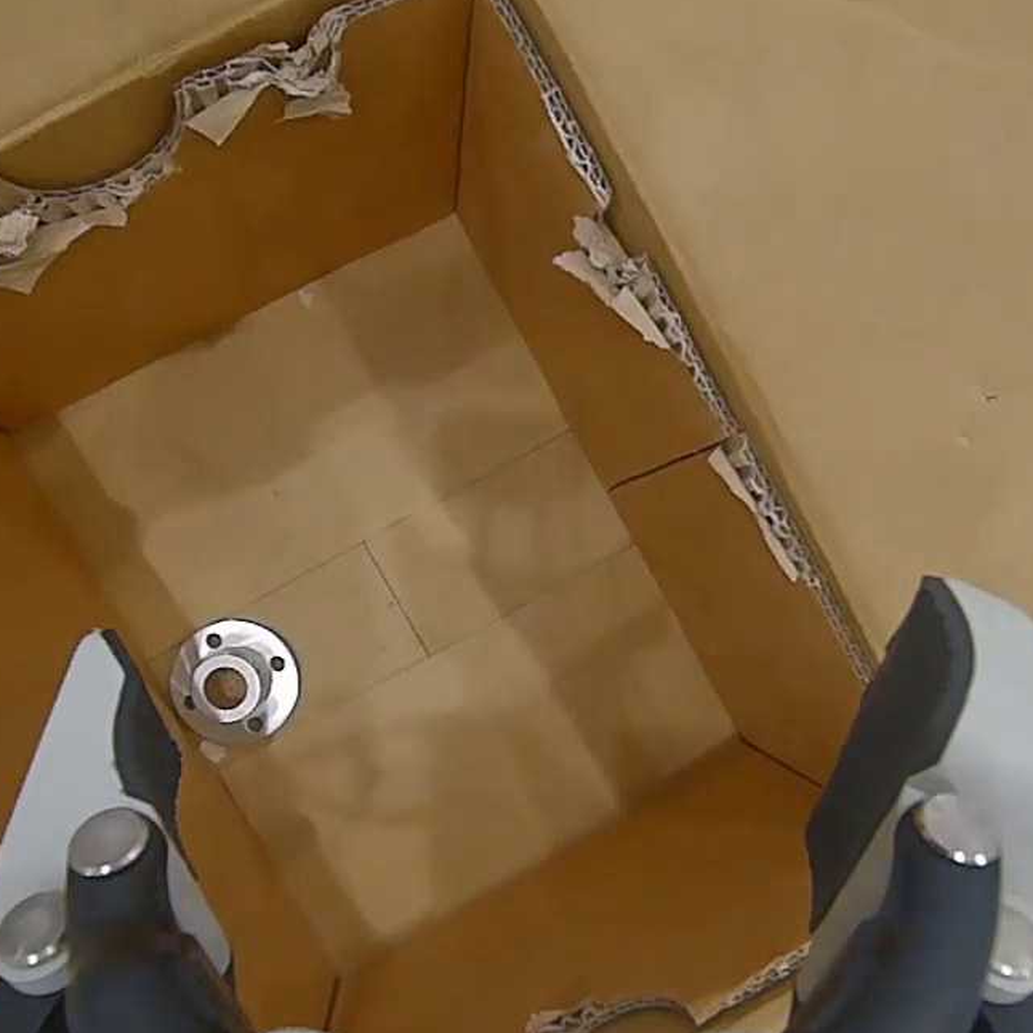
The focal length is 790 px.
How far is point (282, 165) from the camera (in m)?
0.253
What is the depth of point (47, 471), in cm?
34.0
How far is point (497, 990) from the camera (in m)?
0.290
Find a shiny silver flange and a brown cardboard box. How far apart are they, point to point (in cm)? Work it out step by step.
Shiny silver flange: at (234, 684), depth ≈ 35.2 cm
Brown cardboard box: at (832, 21), depth ≈ 18.4 cm
Difference across the image ≈ 28.6 cm
Depth difference = 35.2 - 18.4 = 16.8 cm
Total distance = √(difference across the image² + depth difference²) = √(28.6² + 16.8²) = 33.2 cm
